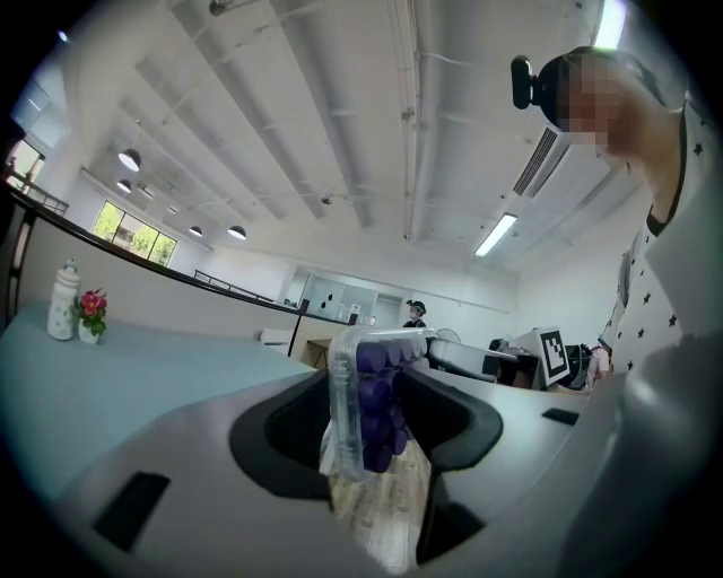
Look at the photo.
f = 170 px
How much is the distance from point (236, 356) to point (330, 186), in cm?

About 375.0 cm, straight-line.

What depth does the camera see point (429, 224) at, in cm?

Depth: 342.1 cm.

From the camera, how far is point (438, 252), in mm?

The camera is 3903 mm from point (438, 252).

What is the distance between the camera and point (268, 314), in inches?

Approximately 45.6 in.

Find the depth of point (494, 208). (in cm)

The depth is 239.9 cm.

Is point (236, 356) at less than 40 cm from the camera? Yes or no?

no

